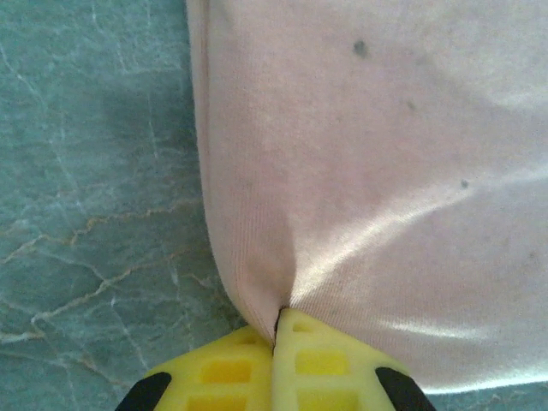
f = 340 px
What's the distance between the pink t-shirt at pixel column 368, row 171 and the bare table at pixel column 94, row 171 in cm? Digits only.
6.9
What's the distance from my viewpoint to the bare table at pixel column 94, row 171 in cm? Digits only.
7.9
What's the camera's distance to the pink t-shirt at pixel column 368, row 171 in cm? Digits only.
9.1
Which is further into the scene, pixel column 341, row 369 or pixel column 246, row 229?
pixel column 246, row 229
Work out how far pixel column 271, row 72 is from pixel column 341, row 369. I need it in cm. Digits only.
6.8
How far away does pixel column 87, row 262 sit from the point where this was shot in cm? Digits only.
8.3
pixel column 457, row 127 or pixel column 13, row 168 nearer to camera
pixel column 13, row 168
